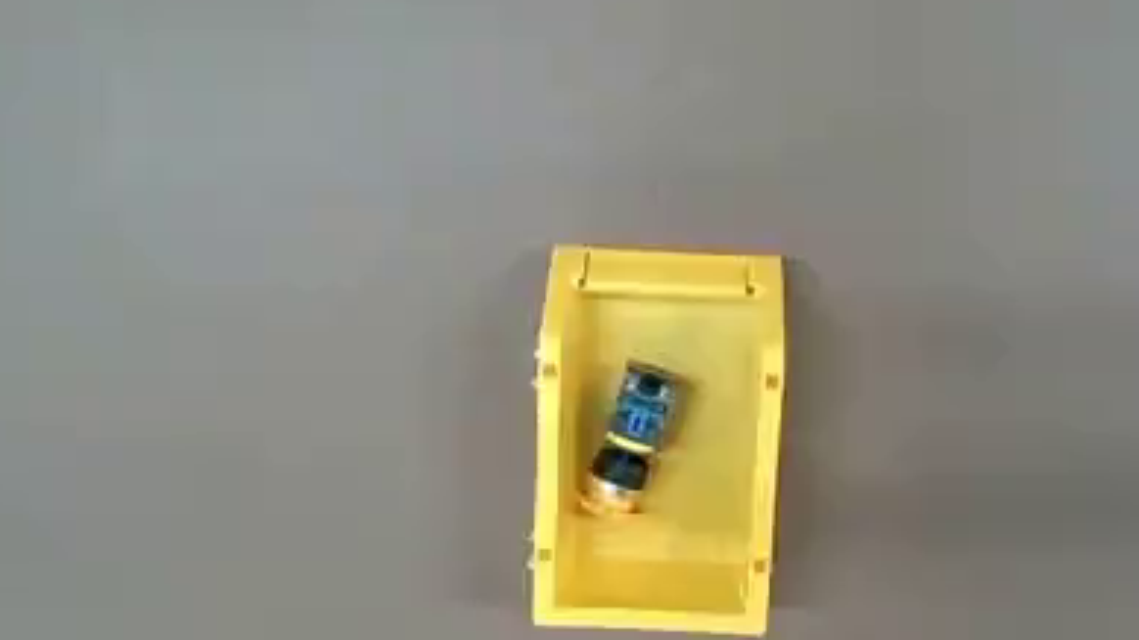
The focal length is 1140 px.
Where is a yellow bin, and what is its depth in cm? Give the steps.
Location: (676, 565)
Opposite edges: (648, 626), (666, 254)
Size in the image = sqrt((666 - 648)^2 + (626 - 254)^2) = 372 px
True size ≈ 18.3 cm
Depth = focal length * true size / size in the image = 1140 * 18.3 / 372 = 56.1 cm
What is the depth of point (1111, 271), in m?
0.59
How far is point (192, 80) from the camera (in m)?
0.57
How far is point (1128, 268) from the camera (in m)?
0.59
